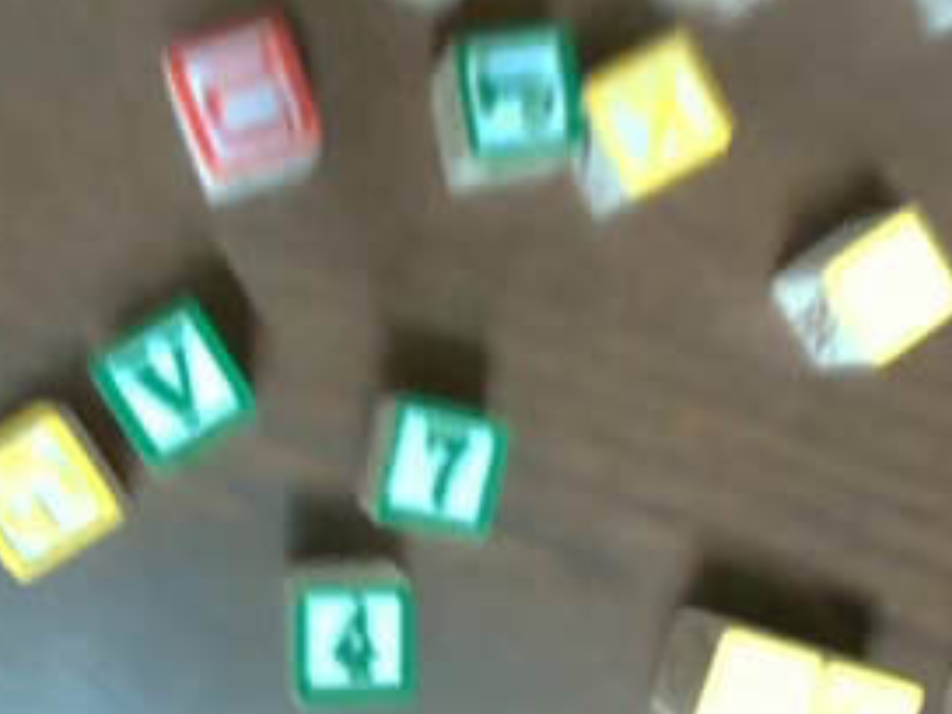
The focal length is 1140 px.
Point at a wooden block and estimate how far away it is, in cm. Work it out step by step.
Position in the image: (873, 292)
Edges: (837, 235), (902, 351)
Span in pixels = sqrt((902 - 837)^2 + (351 - 235)^2) = 133 px
Physical span ≈ 3.5 cm
Distance = focal length * physical span / span in pixels = 1140 * 3.5 / 133 = 30.0 cm
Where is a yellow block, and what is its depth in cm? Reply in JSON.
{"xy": [33, 484], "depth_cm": 27.2}
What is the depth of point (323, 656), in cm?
28.1
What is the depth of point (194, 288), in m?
0.302
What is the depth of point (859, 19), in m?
0.320
